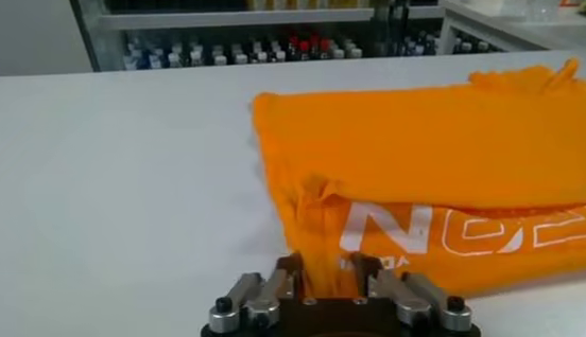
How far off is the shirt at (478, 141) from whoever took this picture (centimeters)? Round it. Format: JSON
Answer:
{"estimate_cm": 37}
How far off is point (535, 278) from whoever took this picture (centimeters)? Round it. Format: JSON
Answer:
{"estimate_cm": 22}
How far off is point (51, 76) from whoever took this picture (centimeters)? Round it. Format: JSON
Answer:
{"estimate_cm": 50}
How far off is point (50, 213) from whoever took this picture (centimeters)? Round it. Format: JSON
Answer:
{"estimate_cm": 28}
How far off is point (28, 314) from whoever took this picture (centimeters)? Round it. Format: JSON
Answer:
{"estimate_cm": 21}
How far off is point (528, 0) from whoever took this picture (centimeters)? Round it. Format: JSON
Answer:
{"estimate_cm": 108}
